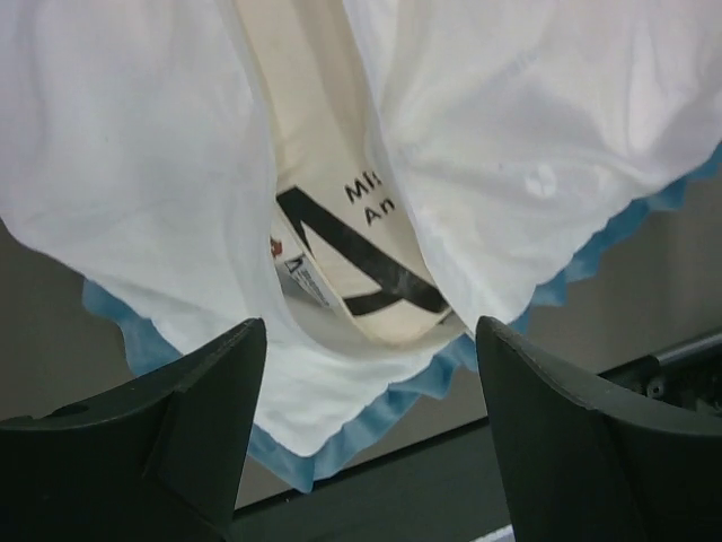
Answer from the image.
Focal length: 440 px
Tell me whether the jaws would still fall short of the blue ruffle once pushed 10 centimetres along their axis. True or false?
False.
How much lateral travel brings the tool tip in line with the blue ruffle?
Left 14.6 centimetres.
